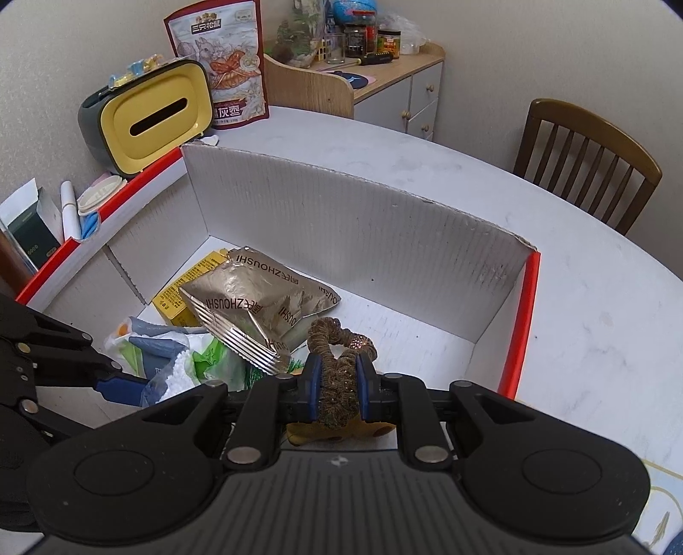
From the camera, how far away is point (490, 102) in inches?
32.11

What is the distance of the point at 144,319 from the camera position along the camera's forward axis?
249mm

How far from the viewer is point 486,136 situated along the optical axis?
2.985 ft

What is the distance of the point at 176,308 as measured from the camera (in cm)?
21.3

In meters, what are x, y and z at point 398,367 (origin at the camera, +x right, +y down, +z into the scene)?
(0.043, 0.059, 0.225)

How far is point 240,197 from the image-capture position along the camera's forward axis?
246mm

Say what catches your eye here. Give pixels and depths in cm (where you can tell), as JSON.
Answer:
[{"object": "low sideboard", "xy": [396, 86], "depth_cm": 58.5}, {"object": "snack bag", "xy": [217, 64], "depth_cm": 38.3}, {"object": "round white bench", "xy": [576, 299], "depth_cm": 25.7}, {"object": "brown knitted scrunchie", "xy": [339, 363]}, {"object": "wooden slat-back chair", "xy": [593, 131], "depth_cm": 59.2}]

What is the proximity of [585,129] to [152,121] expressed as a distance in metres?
0.998

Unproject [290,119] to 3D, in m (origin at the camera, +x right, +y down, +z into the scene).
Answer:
(-0.081, -0.279, 0.481)

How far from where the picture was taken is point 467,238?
0.170 m

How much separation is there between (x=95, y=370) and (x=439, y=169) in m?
0.413

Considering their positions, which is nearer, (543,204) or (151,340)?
(151,340)

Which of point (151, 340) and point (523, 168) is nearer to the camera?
point (151, 340)

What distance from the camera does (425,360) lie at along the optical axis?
0.226 m

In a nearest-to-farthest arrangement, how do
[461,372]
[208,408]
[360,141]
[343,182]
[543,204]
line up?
[208,408] < [343,182] < [461,372] < [543,204] < [360,141]

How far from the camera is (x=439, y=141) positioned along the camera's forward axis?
1022 millimetres

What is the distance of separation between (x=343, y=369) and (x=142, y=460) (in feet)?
0.318

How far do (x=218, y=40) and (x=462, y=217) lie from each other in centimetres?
46.0
